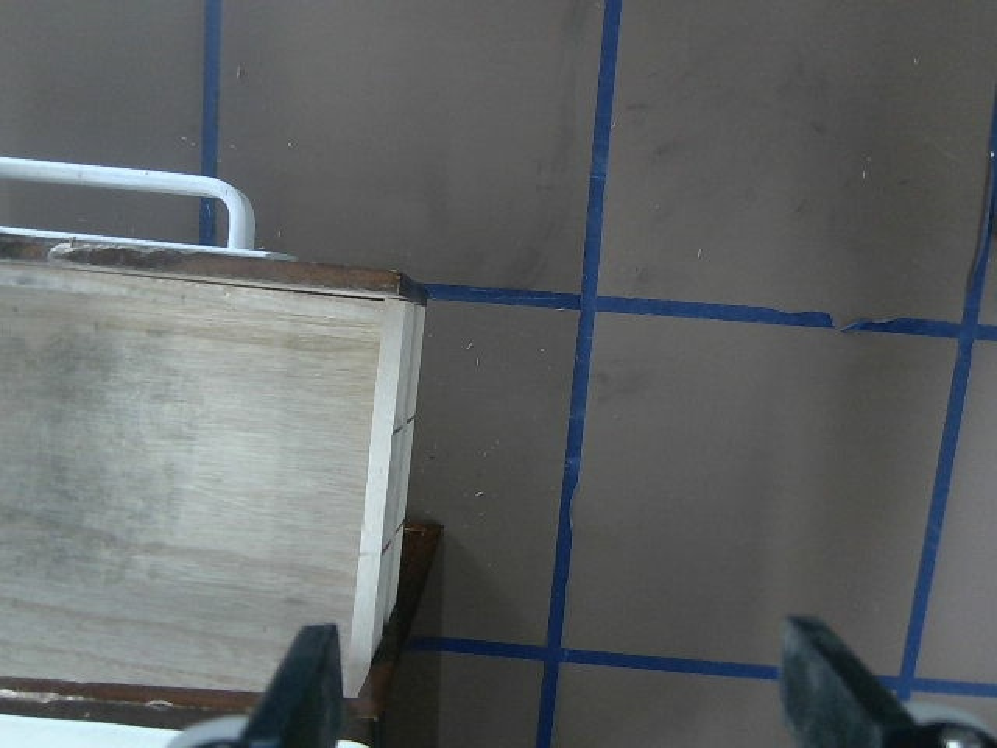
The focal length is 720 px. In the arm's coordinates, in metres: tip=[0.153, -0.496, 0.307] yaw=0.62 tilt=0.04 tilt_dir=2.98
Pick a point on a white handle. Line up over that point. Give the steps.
White handle: at (25, 170)
Going straight down, the gripper lands at: (538, 428)
Offset right in the picture ≈ -0.230 m
Offset up in the picture ≈ 0.144 m
Picture right, in the arm's axes = (cos(yaw), sin(yaw)) = (cos(0.62), sin(0.62)) = (0.814, 0.581)
Picture up, in the arm's axes = (-sin(yaw), cos(yaw)) = (-0.581, 0.814)
Move = offset right · picture right + offset up · picture up = -0.230 · (0.814, 0.581) + 0.144 · (-0.581, 0.814) = (-0.271, -0.016) m
Goal = tip + move = (0.153, -0.496) + (-0.271, -0.016) = (-0.118, -0.512) m
Distance to move = √((-0.271)² + (-0.016)²) = 0.271 m
Lined up before the move (within 0.02 m)? 0.271 ≥ 0.02, so no
